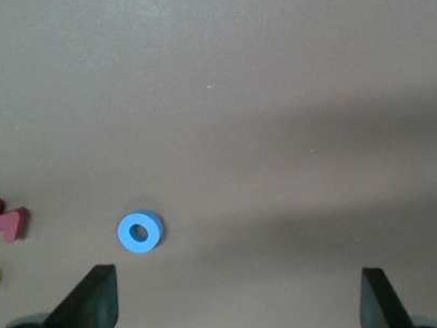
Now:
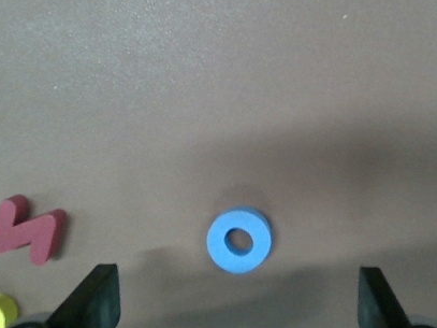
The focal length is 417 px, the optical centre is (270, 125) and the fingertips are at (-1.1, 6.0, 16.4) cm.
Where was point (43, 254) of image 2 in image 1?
[12, 236]
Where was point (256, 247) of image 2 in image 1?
[150, 237]
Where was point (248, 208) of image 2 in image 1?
[146, 211]
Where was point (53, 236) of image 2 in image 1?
[18, 225]
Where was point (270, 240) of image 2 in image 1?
[159, 232]
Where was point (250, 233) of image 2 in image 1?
[146, 228]
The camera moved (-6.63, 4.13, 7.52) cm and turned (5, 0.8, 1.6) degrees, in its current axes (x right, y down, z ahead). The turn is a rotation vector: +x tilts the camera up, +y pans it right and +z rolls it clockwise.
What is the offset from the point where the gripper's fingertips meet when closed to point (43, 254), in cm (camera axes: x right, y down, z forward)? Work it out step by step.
Match in image 1: (12, 236)
Lens distortion: small
Corrected for the turn = (12, 236) rotated by (-5, -0.8, -1.6) degrees = (0, 285)
Disparity in x = 0 - 43 = -43 px
Pixels from centre = 0 - 270 = -270 px
Depth = (focal length * move right - pixels from centre * move ahead) / disparity = (417 * (-6.63) - (-270) * 7.52) / (-43) = (-2764.71 - (-2030.4)) / (-43) = -734.31 / (-43) = 17.1 cm
Right of the camera = (x - centre x) * depth / focal length = (43 - 270) * 17.1 / 417 = -9.3 cm
Down from the camera = (y - centre y) * depth / focal length = (254 - 125) * 17.1 / 417 = 5.3 cm
From the fingertips = (right, down, depth) - fingertips = (-9.3, 5.3, 17.1) - (-1.1, 6.0, 16.4) = (-8.2, -0.7, 0.7) cm
Between the fingers? no
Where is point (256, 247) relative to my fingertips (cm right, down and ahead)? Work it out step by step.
Match in image 1: (150, 237)
Lens distortion: small
Corrected for the turn = (150, 237) rotated by (-5, -0.8, -1.6) degrees = (144, 281)
Disparity in x = 144 - 256 = -112 px
Pixels from centre = 144 - 270 = -126 px
Depth = (focal length * move right - pixels from centre * move ahead) / disparity = (417 * (-6.63) - (-126) * 7.52) / (-112) = (-2764.71 - (-947.52)) / (-112) = -1817.19 / (-112) = 16.2 cm
Right of the camera = (x - centre x) * depth / focal length = (256 - 270) * 16.2 / 417 = -0.5 cm
Down from the camera = (y - centre y) * depth / focal length = (247 - 125) * 16.2 / 417 = 4.7 cm
From the fingertips = (right, down, depth) - fingertips = (-0.5, 4.7, 16.2) - (-1.1, 6.0, 16.4) = (0.6, -1.3, -0.2) cm
Between the fingers? maybe
